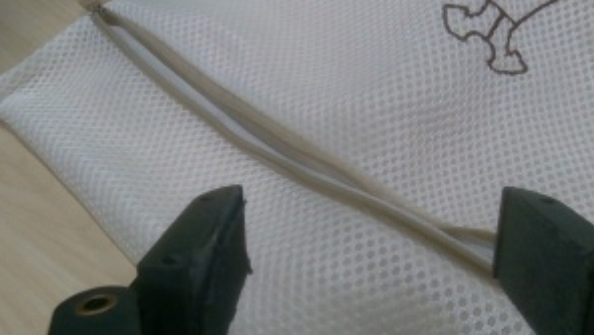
[INFO] pixel (580, 95) depth (cm): 19.1
[INFO] pixel (229, 59) compared to pixel (520, 163), nearer: pixel (520, 163)
[INFO] distance camera to pixel (31, 241) (cm): 19.3
[INFO] depth to pixel (430, 191) (cm): 18.0
[INFO] camera-to-pixel (306, 221) distance (cm): 17.5
